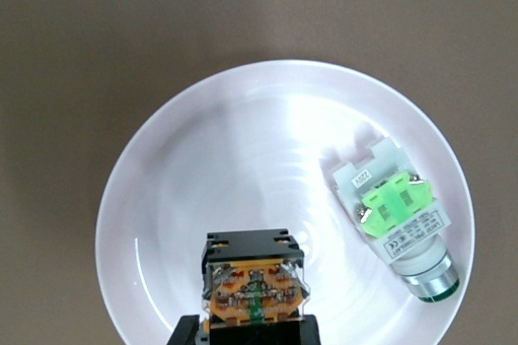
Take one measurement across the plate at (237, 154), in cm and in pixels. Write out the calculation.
Physical size ≈ 17.9 cm
Edge pixels: (102, 197), (475, 231)
Apparent size = √((475 - 102)² + (231 - 197)²) = 375 px
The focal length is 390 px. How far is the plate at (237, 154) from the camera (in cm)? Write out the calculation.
Depth = focal length · physical size / apparent size = 390 · 17.9 / 375 = 18.6 cm
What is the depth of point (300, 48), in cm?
18.8
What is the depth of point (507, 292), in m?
0.22
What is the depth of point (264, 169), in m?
0.20
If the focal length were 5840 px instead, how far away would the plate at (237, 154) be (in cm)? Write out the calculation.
Depth = focal length · physical size / apparent size = 5840 · 17.9 / 375 = 278.8 cm
